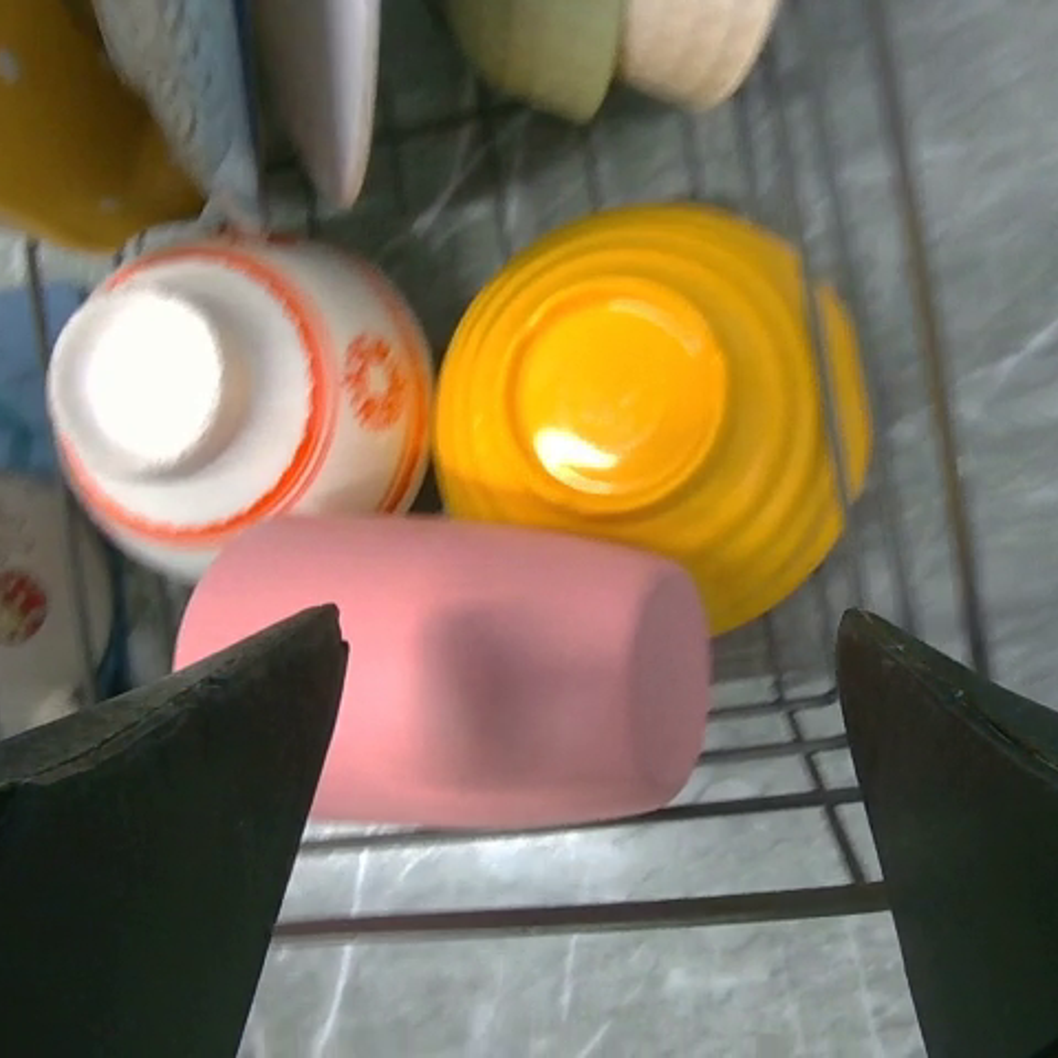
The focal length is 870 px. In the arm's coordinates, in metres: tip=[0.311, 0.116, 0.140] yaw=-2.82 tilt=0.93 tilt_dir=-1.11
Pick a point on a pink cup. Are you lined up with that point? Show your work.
Pink cup: pixel (527, 673)
Where the gripper would land if lowered straight down: (597, 627)
Offset right in the image: about -0.015 m
Offset up in the image: about -0.009 m
Image right, in the arm's axes = (cos(yaw), sin(yaw)) = (cos(-2.82), sin(-2.82)) = (-0.949, -0.316)
Image up, in the arm's axes = (-sin(yaw), cos(yaw)) = (0.316, -0.949)
Move = offset right * image right + offset up * image up = -0.015 * (-0.949, -0.316) + (-0.009) * (0.316, -0.949) = (0.011, 0.013) m
New position = tip + move = (0.311, 0.116) + (0.011, 0.013) = (0.322, 0.129) m
Distance to move = sqrt(0.011^2 + 0.013^2) = 0.017 m
Lined up (within 0.02 m)? 0.017 < 0.02, so yes
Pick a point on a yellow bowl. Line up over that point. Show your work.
Yellow bowl: pixel (631, 380)
Where the gripper would land if lowered straight down: (597, 627)
Offset right in the image: about -0.001 m
Offset up in the image: about 0.055 m
Image right, in the arm's axes = (cos(yaw), sin(yaw)) = (cos(-2.82), sin(-2.82)) = (-0.949, -0.316)
Image up, in the arm's axes = (-sin(yaw), cos(yaw)) = (0.316, -0.949)
Move = offset right * image right + offset up * image up = -0.001 * (-0.949, -0.316) + 0.055 * (0.316, -0.949) = (0.018, -0.052) m
New position = tip + move = (0.311, 0.116) + (0.018, -0.052) = (0.329, 0.064) m
Distance to move = sqrt(0.018^2 + (-0.052)^2) = 0.055 m
Already lined up (within 0.02 m)? 0.055 >= 0.02, so no
